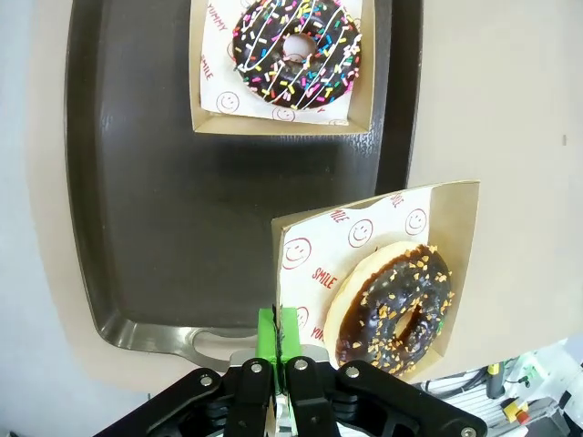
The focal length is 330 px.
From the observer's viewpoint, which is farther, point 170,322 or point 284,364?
point 170,322

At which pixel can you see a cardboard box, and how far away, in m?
(446,205), 0.175 m

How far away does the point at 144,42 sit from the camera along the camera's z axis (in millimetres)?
226

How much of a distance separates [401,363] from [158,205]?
0.228 meters

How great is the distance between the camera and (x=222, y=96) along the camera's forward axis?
24.3cm

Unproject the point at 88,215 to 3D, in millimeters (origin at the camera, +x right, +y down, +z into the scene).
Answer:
(-180, -9, 266)

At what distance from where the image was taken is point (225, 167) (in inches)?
10.68

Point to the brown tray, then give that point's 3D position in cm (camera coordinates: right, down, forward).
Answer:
[163,181], at (-10.4, -3.7, 26.8)

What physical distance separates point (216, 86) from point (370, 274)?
0.182 meters

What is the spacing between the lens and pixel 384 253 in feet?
0.526

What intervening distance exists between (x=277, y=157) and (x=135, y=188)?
0.126 metres

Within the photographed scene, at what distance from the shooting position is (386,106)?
268 mm

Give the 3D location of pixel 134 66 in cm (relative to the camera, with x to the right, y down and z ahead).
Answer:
(-12.5, -13.1, 23.1)

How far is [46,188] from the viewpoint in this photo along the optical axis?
10.05 inches

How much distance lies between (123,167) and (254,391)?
23.8 cm

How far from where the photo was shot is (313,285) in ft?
0.528

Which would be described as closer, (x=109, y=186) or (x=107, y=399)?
(x=109, y=186)

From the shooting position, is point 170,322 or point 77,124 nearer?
point 77,124

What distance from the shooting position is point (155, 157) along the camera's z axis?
260mm
